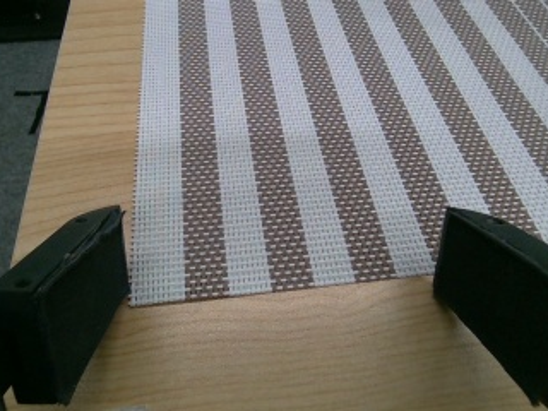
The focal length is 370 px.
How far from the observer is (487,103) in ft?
0.453

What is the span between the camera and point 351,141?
0.411 feet

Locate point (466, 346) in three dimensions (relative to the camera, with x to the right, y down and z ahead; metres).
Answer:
(0.047, 0.035, 0.094)

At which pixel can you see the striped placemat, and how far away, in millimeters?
[331,129], 127 millimeters

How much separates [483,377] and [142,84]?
13.6 centimetres

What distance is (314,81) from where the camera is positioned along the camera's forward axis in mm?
139

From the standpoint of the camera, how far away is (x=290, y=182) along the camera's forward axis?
0.378 feet

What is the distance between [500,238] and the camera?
0.074m

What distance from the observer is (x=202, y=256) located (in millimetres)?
101

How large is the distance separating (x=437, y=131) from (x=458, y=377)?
0.255 ft

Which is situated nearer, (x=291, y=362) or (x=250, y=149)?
(x=291, y=362)

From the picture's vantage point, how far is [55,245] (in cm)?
6.8

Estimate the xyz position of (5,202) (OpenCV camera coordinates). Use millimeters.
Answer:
(-612, -6, 803)

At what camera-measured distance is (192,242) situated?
0.103m

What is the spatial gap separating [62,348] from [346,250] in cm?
7.3

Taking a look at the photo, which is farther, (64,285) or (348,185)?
(348,185)

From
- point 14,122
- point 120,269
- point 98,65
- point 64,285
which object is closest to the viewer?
point 64,285
